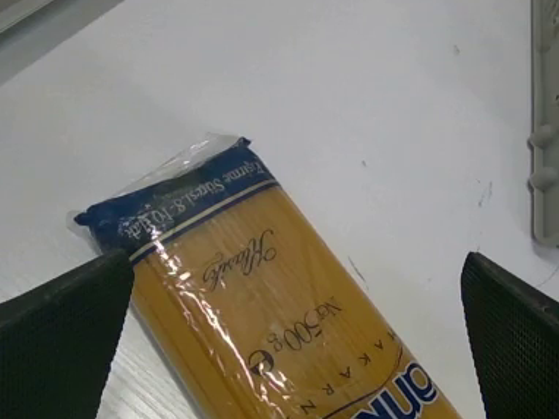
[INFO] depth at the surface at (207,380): 21 cm.
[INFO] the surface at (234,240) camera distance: 23 cm.
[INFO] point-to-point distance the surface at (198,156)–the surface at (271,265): 6 cm.
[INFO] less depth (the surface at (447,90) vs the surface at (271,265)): The surface at (271,265).
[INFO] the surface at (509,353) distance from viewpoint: 11 cm.
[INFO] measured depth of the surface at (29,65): 27 cm.
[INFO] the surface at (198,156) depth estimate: 25 cm.
